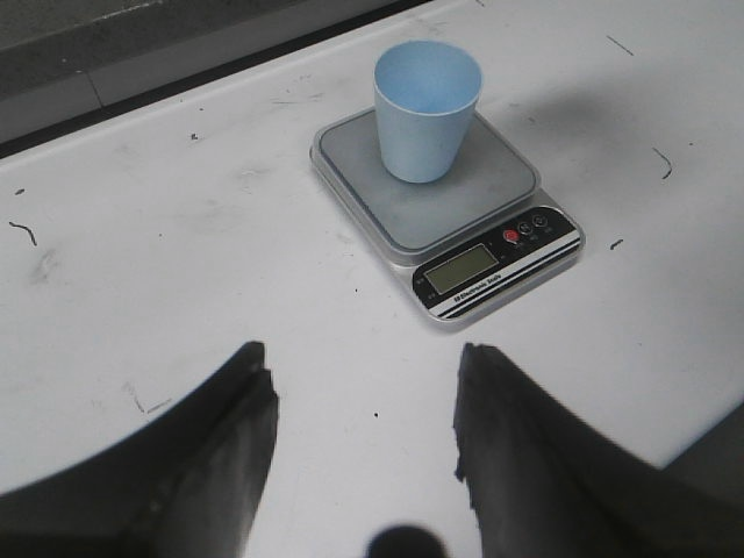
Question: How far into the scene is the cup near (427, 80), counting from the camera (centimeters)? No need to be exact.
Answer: 42 cm

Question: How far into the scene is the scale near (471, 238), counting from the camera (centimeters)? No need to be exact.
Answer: 43 cm

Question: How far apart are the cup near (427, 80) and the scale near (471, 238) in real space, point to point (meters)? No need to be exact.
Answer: 0.12 m

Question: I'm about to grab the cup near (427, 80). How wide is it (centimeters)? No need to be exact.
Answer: 7 cm

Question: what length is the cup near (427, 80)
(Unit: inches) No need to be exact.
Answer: 4 in

